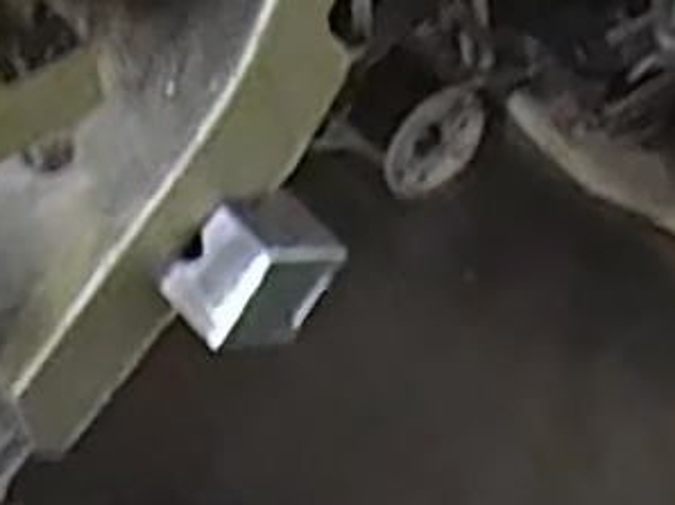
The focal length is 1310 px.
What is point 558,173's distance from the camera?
478 mm

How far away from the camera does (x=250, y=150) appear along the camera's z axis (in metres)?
0.205

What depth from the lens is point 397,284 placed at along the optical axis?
0.458m

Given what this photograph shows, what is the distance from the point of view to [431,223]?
47.0 centimetres

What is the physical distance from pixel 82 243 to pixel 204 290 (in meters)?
0.021

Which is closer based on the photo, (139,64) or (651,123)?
(139,64)

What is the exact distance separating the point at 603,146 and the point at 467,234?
5.8 cm

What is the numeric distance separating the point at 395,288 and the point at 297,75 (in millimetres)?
263

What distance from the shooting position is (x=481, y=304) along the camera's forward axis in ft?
1.504

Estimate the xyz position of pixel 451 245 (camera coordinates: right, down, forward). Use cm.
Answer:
(4.1, -0.2, 46.7)

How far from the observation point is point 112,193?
0.207m

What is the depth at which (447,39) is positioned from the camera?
488 millimetres

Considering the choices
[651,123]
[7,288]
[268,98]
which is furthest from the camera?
[651,123]

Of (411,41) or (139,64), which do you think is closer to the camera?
(139,64)

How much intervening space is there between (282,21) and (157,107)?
0.025 metres

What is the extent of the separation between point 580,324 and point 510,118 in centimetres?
8.5

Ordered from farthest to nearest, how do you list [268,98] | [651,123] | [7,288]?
[651,123] → [7,288] → [268,98]

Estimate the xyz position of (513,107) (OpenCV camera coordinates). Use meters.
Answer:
(0.066, -0.054, 0.487)

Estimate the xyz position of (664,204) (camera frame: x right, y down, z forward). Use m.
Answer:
(0.116, -0.017, 0.457)

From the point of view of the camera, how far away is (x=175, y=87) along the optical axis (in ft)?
0.651

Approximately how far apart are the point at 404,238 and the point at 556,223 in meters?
0.057

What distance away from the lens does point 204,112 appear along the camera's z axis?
19.6 centimetres

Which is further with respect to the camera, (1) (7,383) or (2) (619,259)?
(2) (619,259)
